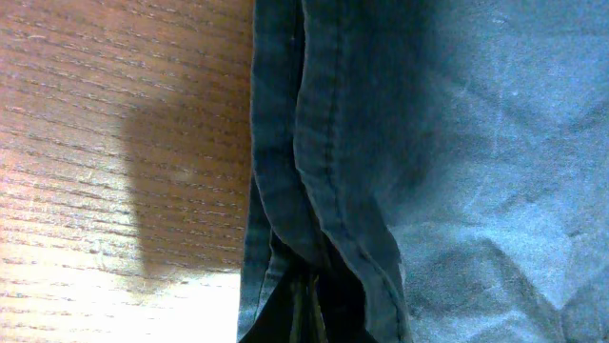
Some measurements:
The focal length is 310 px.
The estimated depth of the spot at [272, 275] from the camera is 0.096 metres.
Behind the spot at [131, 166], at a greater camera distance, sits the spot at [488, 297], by 0.044 metres.
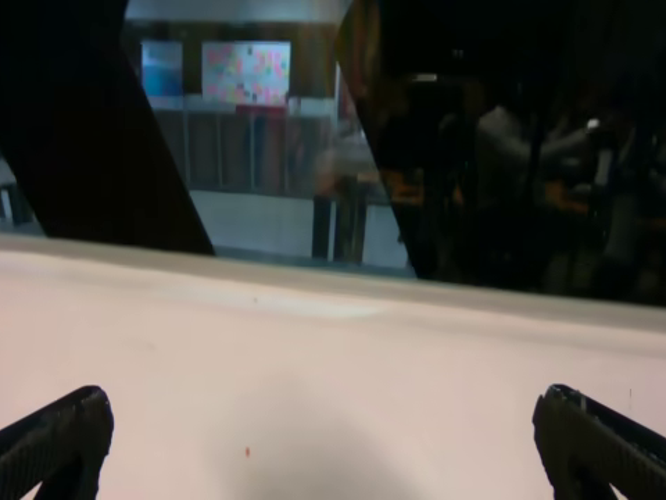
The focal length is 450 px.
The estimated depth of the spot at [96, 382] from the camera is 0.515 metres.
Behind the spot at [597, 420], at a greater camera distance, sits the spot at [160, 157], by 0.393 metres.
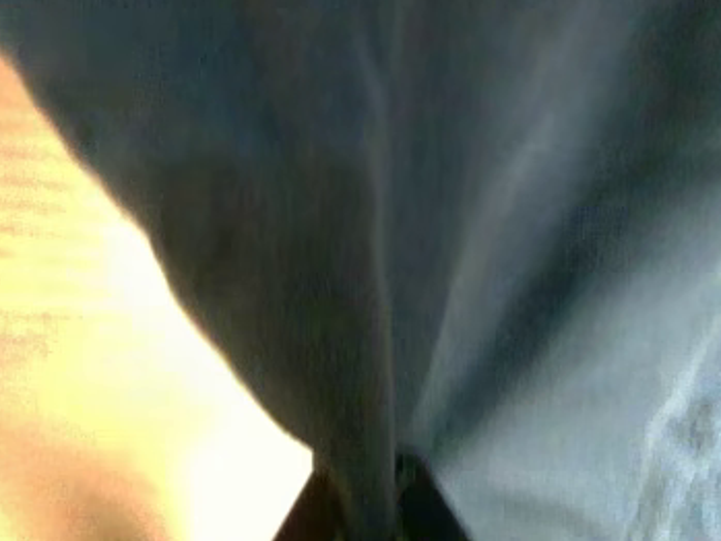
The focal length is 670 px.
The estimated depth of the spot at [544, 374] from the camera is 0.190 metres.
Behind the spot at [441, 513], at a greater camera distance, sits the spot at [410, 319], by 0.113 metres.
